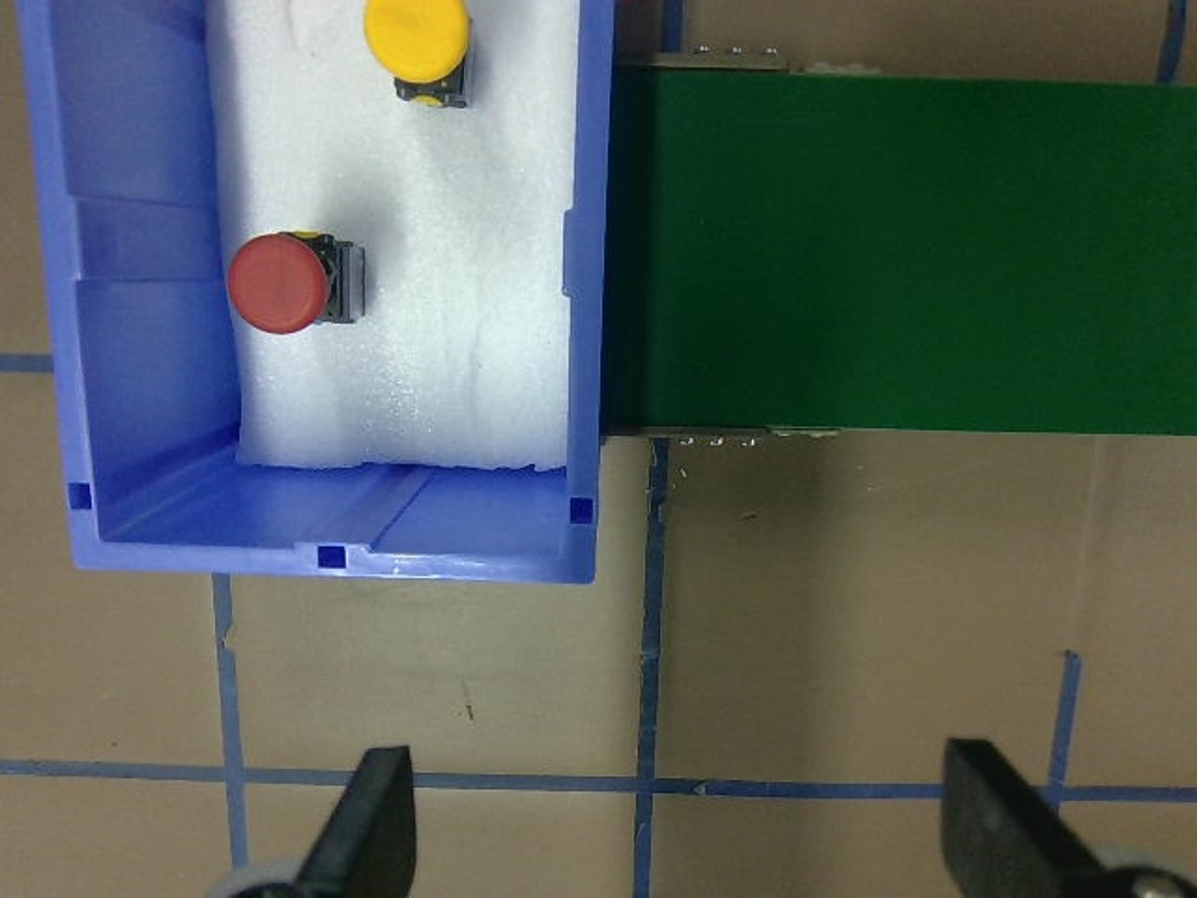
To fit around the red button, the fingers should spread 1.5 inches.
